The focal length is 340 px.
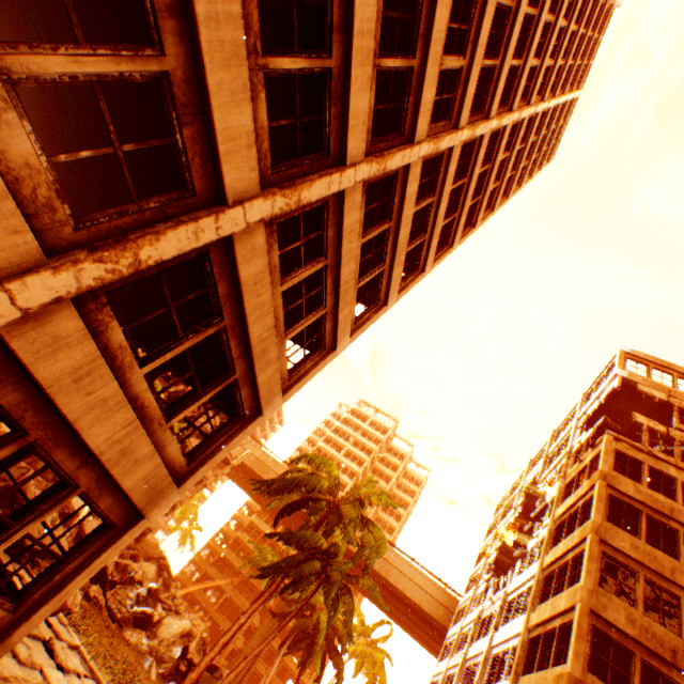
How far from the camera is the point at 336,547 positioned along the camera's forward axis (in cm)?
1501

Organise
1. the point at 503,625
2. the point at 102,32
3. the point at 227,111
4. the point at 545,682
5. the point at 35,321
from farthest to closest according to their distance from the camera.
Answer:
the point at 503,625
the point at 545,682
the point at 102,32
the point at 227,111
the point at 35,321

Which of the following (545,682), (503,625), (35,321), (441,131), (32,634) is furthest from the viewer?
(503,625)

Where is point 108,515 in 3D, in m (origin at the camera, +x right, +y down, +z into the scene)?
(-3.99, 2.97, 5.85)

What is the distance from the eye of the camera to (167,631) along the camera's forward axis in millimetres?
19578

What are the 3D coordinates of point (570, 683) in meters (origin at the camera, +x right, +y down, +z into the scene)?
(7.41, 11.08, 11.10)

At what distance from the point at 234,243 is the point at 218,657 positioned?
59.2 m

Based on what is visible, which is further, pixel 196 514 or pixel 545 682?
pixel 196 514

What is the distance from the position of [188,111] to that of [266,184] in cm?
159

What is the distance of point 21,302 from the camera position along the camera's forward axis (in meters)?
3.46

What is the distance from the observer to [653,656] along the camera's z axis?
38.7 feet

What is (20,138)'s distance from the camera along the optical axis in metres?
3.10

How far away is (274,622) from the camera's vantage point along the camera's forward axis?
3669 cm

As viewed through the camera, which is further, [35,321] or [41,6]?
[41,6]

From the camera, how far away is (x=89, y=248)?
3.87m

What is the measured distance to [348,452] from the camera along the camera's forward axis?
69.4 m

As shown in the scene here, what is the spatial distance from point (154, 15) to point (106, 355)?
391 cm

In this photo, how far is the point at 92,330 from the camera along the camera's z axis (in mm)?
4328

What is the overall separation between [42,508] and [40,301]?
324 centimetres

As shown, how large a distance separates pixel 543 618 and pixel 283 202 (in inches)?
770

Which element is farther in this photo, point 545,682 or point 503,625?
point 503,625

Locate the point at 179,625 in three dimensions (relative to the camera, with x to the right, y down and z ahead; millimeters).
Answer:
(-9680, 16853, 20312)

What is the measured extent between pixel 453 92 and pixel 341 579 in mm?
17320
